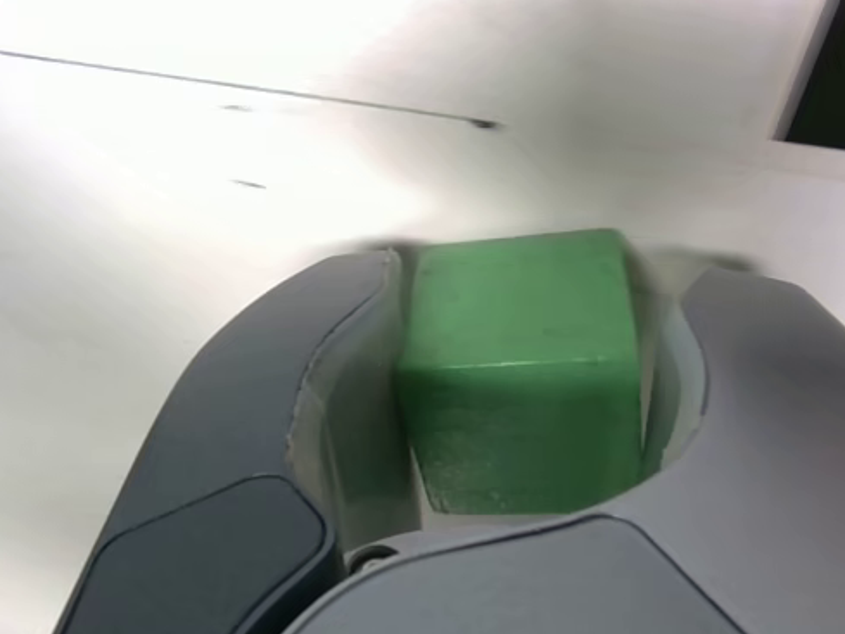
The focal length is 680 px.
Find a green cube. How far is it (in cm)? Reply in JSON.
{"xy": [517, 372], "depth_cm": 11.1}
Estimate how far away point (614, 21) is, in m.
0.117
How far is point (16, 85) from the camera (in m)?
0.145
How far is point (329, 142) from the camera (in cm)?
13.9
